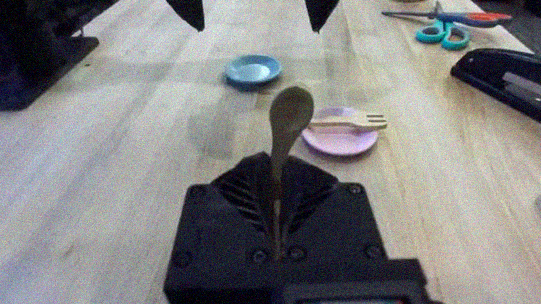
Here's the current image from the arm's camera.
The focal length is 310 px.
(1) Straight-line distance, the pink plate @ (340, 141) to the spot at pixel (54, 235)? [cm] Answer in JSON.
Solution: {"value_cm": 27.0}
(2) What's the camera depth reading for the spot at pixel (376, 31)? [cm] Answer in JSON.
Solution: {"value_cm": 54.1}
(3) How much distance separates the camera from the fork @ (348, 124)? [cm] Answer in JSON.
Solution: {"value_cm": 32.5}
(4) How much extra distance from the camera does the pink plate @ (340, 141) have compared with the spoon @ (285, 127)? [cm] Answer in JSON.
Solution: {"value_cm": 13.7}
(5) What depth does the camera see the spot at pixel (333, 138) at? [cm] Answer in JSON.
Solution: {"value_cm": 32.7}
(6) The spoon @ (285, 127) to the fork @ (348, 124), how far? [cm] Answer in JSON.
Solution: {"value_cm": 15.7}
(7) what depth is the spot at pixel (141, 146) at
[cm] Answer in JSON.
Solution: {"value_cm": 33.0}
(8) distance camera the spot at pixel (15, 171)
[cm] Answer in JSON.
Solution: {"value_cm": 30.5}
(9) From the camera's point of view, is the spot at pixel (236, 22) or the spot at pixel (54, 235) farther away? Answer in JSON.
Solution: {"value": "spot at pixel (236, 22)"}
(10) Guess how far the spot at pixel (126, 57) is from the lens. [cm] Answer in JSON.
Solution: {"value_cm": 48.7}
